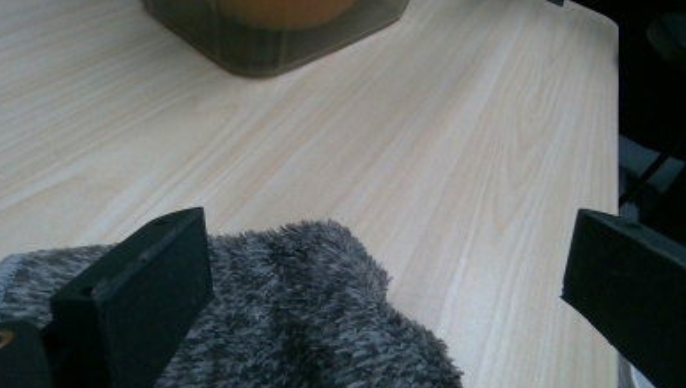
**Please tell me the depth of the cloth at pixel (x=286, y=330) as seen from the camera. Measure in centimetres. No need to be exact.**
13 cm.

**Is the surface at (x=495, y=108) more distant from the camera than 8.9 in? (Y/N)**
Y.

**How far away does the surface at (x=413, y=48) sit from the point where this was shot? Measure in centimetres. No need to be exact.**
32 cm.

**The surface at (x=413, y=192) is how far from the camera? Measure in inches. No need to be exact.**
8 in.

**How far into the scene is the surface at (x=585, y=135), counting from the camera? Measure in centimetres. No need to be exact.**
29 cm.

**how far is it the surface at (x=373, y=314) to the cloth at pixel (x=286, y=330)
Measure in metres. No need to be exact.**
0.04 m.

